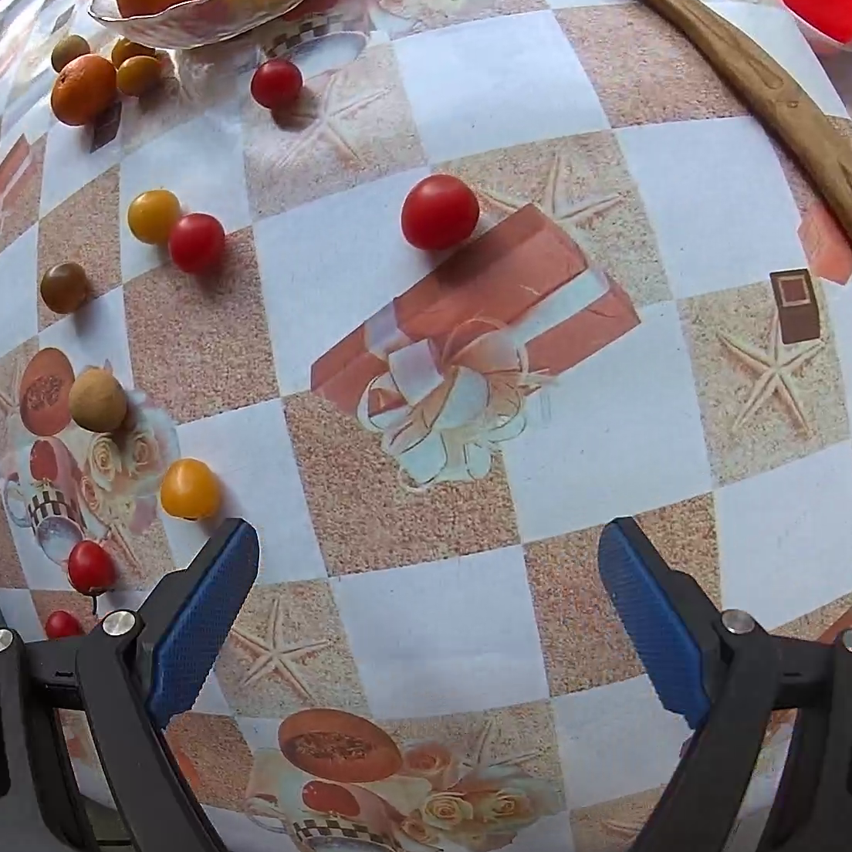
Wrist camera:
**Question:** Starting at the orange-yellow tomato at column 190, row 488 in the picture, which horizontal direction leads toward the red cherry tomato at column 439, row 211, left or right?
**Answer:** right

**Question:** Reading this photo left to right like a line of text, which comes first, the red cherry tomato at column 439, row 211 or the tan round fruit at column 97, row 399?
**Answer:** the tan round fruit

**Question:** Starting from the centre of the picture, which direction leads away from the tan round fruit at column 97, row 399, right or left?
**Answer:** right

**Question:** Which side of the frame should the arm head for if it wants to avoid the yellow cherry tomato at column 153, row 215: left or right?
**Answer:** right

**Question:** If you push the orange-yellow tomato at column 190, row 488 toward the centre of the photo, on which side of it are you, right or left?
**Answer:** left

